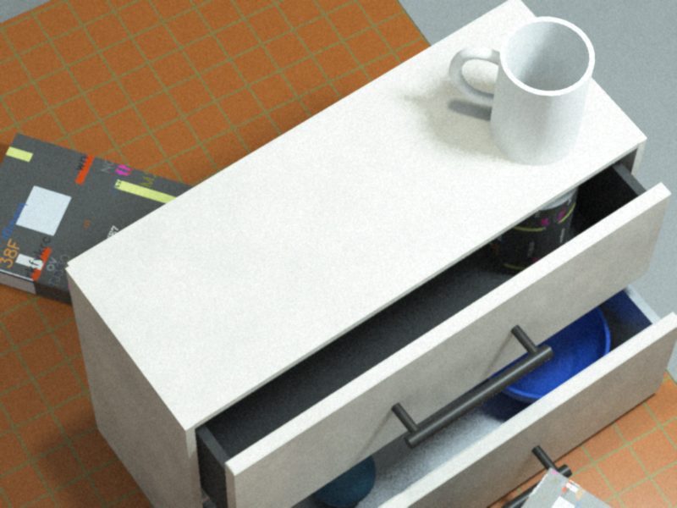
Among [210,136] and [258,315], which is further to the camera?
[210,136]

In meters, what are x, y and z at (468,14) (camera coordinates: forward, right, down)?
(2.939, 0.180, -0.331)

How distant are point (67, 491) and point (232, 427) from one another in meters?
0.206

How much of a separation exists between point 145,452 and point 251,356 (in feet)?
0.636

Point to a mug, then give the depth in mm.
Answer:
(524, 109), 1544 mm

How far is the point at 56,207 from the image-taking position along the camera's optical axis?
6.168 feet

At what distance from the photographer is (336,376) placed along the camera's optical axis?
1.668 m

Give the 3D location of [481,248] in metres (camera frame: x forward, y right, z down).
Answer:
(1.716, 0.116, -0.004)

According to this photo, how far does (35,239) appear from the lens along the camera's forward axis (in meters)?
1.864

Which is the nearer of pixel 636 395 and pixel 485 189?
pixel 485 189

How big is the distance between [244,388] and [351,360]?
180 mm

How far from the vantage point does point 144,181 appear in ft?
6.216

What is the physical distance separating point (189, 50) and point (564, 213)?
1.633 ft

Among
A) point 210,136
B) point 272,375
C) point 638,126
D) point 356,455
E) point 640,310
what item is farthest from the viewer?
point 638,126

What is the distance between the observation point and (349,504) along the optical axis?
1735mm

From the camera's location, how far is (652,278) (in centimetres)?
274.3

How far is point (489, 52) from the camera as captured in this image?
155.2 cm

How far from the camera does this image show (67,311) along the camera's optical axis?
6.099ft
